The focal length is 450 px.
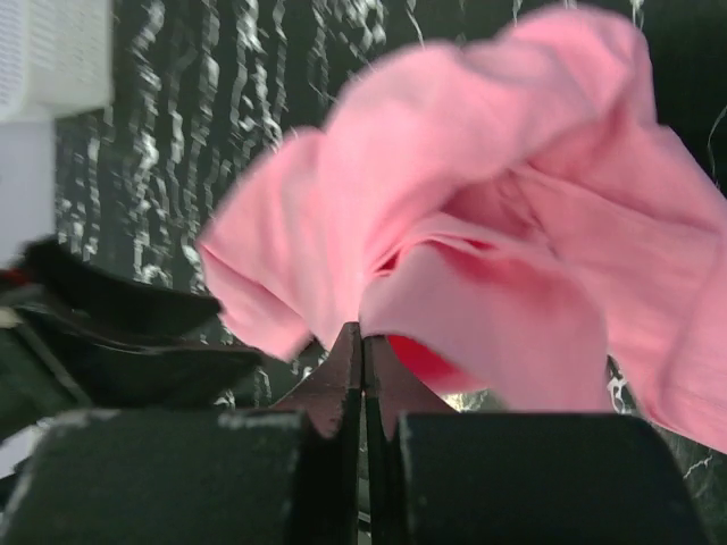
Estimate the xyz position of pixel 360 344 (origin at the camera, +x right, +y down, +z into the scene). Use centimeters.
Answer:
(-0.2, 1.9, 12.4)

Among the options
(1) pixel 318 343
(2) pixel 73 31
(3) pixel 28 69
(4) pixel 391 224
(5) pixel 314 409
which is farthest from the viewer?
(2) pixel 73 31

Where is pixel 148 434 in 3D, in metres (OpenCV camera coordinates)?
(-0.017, 0.012, 0.034)

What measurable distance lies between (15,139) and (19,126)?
19 millimetres

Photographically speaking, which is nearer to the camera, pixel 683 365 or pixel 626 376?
pixel 683 365

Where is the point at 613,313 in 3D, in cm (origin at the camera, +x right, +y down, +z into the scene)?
(13.4, 2.0, 24.0)

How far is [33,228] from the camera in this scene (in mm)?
654

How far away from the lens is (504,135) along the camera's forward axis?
0.650ft

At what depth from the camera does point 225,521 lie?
30mm

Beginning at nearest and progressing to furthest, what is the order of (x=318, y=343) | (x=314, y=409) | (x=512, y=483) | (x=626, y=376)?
1. (x=512, y=483)
2. (x=314, y=409)
3. (x=626, y=376)
4. (x=318, y=343)

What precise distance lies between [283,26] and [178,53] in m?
0.151

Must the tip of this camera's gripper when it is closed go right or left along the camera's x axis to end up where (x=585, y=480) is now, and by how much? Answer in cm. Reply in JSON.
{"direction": "right", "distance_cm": 1.7}

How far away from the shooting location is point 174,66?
1.574 ft

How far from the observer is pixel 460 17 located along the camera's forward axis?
0.309 metres

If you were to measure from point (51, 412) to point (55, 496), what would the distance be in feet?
0.790

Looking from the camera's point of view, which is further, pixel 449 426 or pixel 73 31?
pixel 73 31

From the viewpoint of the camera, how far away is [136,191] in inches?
20.69

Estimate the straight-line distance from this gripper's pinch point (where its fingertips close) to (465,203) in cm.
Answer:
10.5

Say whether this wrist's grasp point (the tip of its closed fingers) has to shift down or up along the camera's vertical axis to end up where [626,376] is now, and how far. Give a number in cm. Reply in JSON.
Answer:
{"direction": "down", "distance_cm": 3.7}

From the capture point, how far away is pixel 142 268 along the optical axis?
0.524 m

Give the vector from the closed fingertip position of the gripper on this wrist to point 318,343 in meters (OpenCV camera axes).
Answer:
(-0.041, 0.038, 0.236)

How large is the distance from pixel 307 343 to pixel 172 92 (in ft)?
1.054

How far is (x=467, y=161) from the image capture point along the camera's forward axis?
200mm

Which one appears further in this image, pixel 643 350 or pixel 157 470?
pixel 643 350

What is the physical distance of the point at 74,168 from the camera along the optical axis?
1.977 feet

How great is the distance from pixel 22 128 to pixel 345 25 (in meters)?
0.550

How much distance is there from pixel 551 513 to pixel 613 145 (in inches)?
9.27
